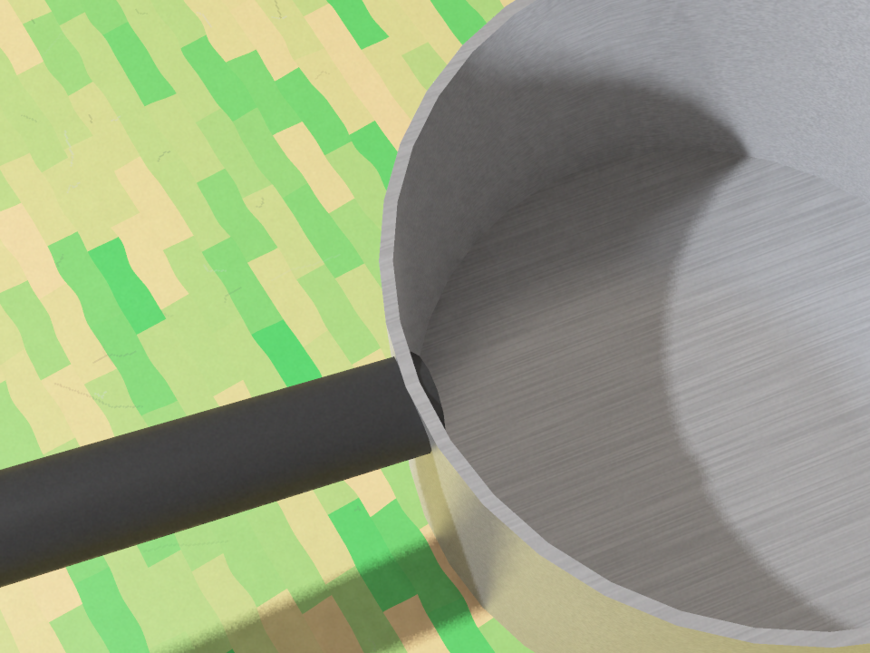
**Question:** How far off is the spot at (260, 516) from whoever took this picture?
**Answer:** Approximately 39 centimetres.

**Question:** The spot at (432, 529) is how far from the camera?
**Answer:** The depth is 38 centimetres.

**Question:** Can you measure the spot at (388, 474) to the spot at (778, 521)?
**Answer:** It's about 10 centimetres.

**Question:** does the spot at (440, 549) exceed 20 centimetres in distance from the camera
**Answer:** yes

